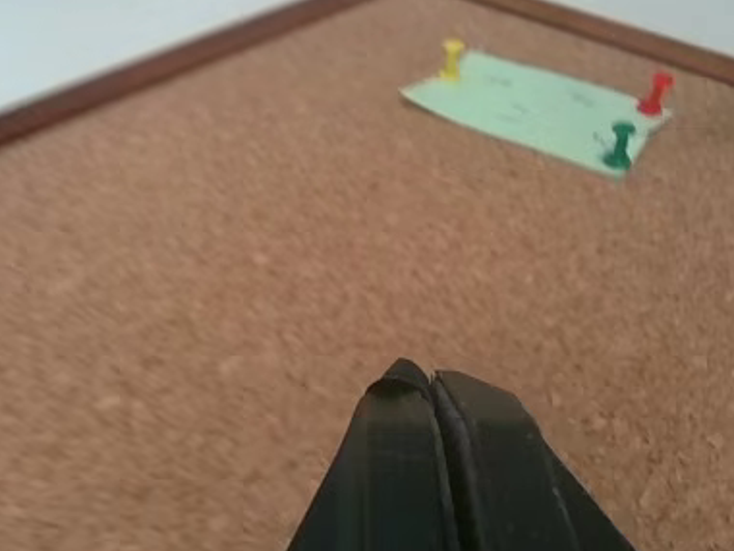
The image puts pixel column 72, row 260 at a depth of 18.6 cm.
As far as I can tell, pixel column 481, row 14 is 31.4 cm from the camera.
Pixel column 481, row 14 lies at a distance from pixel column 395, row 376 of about 24.8 cm.
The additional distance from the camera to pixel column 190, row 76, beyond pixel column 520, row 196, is 5.6 cm.
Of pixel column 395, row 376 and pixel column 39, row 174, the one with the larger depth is pixel column 39, row 174.
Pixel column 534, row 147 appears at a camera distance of 23.1 cm.
